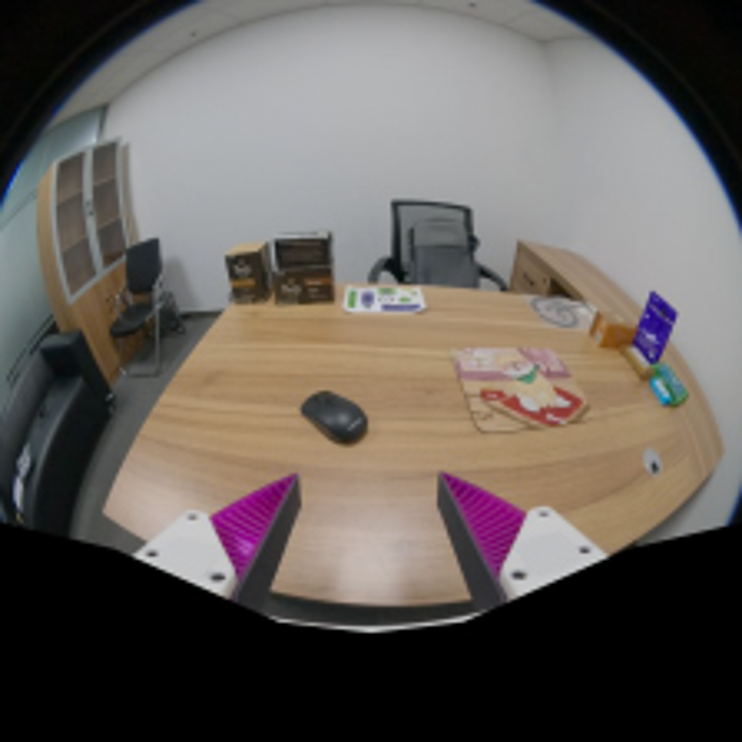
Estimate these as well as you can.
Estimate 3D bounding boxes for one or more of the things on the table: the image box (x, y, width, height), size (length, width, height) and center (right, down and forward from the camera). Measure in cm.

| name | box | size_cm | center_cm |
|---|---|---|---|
| black computer mouse | [301, 391, 67, 53] | [10.0, 5.5, 2.9] | [-5.3, 6.6, 41.2] |

